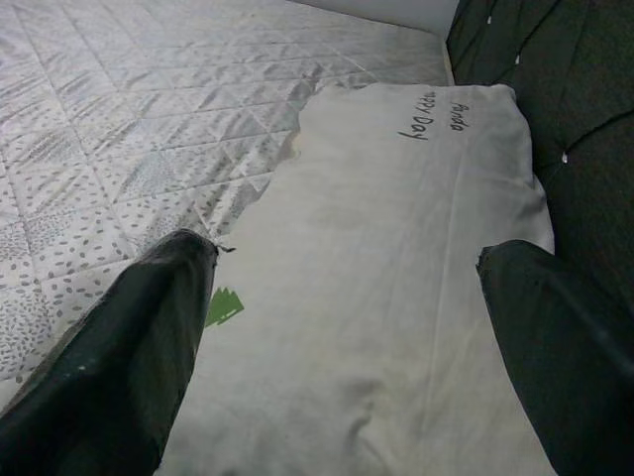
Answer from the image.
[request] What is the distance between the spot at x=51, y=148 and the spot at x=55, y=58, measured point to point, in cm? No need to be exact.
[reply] about 32 centimeters
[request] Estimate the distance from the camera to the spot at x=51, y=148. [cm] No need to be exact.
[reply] about 60 centimeters
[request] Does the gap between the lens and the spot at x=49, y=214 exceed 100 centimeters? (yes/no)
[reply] no
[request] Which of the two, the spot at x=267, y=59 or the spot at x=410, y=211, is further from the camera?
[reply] the spot at x=267, y=59
